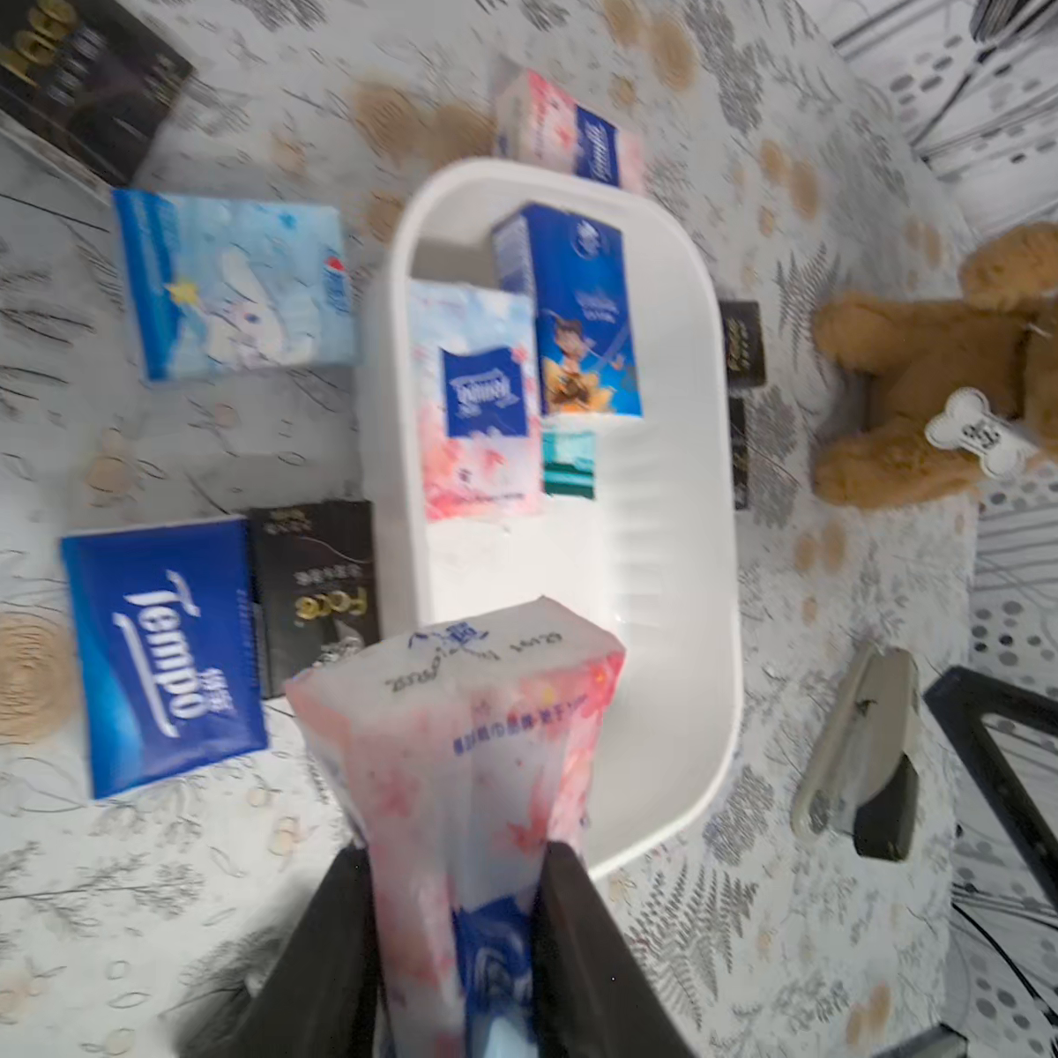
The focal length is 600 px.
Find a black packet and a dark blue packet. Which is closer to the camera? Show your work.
Black packet: at (742, 317), depth ≈ 34.6 cm
Dark blue packet: at (160, 585), depth ≈ 17.9 cm
Comparison: 17.9 < 34.6
Closer to the camera: dark blue packet
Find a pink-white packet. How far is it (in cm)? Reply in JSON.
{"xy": [448, 725], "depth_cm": 7.6}
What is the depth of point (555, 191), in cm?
21.7
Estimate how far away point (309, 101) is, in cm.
23.3
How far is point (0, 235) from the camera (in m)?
0.182
